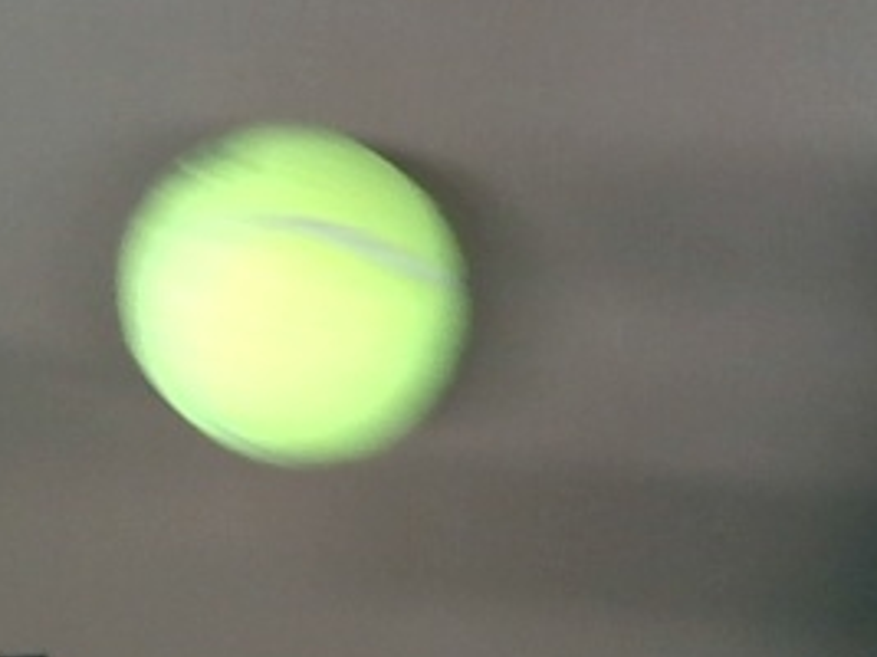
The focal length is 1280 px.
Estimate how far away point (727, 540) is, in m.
0.312
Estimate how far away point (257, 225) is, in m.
0.253
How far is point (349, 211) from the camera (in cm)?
25.8
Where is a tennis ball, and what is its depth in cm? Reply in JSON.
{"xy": [290, 274], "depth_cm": 25.2}
